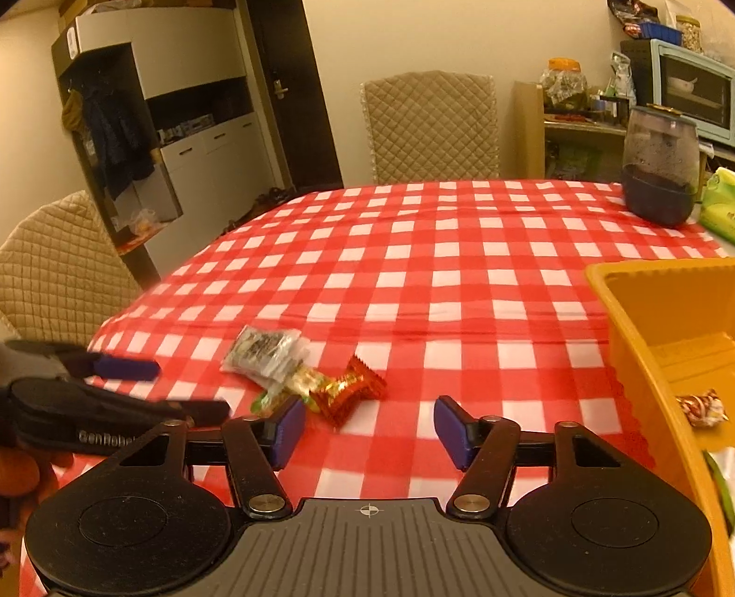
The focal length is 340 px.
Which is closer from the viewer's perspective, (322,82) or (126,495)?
(126,495)

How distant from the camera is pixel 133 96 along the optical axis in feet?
5.058

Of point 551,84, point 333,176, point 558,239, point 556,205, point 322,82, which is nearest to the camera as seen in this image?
point 558,239

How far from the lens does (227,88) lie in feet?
7.803

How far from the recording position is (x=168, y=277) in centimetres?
47.0

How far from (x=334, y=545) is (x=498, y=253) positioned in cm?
35.5

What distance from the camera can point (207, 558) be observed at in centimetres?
3.8

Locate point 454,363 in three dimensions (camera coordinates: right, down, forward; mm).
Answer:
(63, 47, 245)

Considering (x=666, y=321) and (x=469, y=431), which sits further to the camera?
(x=666, y=321)

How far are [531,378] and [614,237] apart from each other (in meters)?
0.258

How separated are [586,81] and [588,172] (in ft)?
1.237

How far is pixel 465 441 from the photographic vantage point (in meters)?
0.091

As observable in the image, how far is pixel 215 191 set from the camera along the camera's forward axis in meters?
2.331

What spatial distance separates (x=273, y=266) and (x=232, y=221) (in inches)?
94.01

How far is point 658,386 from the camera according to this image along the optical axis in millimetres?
121

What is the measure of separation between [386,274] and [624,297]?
23.0 centimetres

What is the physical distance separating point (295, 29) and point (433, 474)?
3.272 m

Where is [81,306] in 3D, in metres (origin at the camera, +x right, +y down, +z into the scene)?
(-0.753, 0.008, 0.693)

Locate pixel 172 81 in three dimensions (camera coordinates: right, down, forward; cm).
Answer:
(-130.5, -148.8, 175.9)

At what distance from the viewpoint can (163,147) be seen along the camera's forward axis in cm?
180.9

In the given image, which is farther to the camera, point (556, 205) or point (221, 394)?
point (556, 205)

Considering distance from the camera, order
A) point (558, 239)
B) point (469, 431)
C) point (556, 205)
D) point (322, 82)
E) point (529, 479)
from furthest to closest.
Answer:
point (322, 82)
point (556, 205)
point (558, 239)
point (529, 479)
point (469, 431)

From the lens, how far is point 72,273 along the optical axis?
672 millimetres
